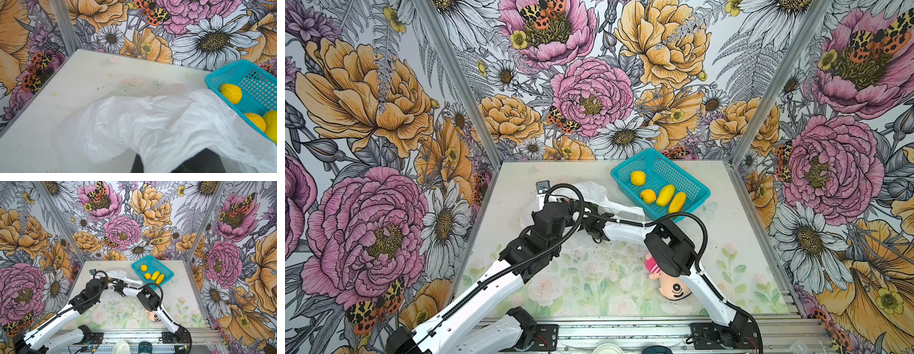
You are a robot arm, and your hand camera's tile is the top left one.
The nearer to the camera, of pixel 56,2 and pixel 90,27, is pixel 56,2.
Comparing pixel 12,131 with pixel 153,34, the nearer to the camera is pixel 12,131.
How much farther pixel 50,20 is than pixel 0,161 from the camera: 16 centimeters.
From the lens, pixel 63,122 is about 40 centimeters away.
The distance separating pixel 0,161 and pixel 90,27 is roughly 48 centimeters.
